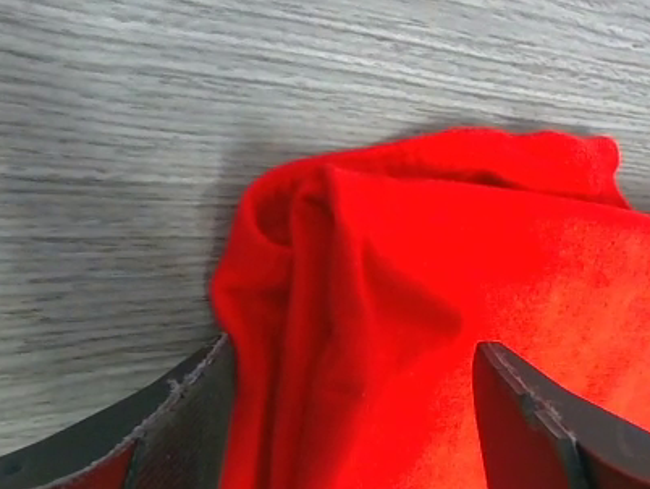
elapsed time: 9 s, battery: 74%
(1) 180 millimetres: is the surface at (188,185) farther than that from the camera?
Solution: No
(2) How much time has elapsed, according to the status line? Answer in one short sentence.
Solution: The elapsed time is 9 s.
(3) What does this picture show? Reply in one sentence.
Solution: A folded, rumpled piece of bright red fabric lies on a grey wood-grain surface, with two dark gripper fingers at the bottom of the view.
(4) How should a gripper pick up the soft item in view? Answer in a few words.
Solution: Pinch a raised fold gently.
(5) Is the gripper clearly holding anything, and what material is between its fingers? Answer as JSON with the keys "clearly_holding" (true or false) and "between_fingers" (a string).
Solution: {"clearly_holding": false, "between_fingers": "red fabric"}
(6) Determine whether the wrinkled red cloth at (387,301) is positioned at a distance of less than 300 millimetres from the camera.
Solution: Yes
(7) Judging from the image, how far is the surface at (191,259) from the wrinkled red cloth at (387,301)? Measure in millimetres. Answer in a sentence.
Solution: Measured in 3D, the distance from the surface at (191,259) to the wrinkled red cloth at (387,301) is 45 millimetres.
